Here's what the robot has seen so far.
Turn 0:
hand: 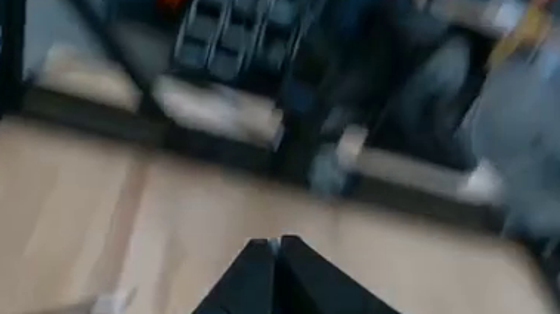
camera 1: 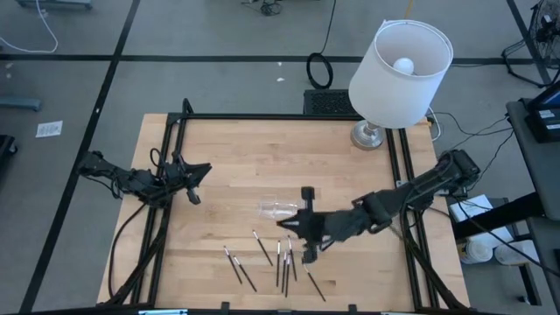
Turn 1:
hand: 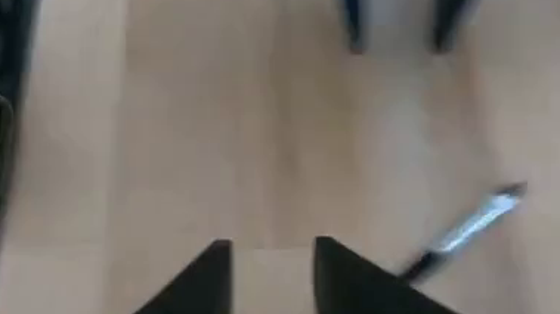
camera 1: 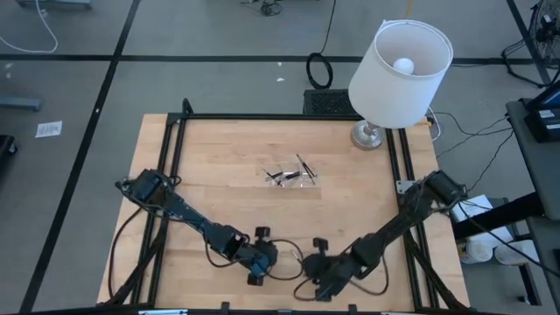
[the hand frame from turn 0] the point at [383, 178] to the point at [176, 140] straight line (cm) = 29.6
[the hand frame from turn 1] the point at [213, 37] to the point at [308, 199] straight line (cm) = 8.0
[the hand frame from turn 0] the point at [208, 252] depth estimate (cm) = 50.2
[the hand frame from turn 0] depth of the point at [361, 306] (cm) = 7.3
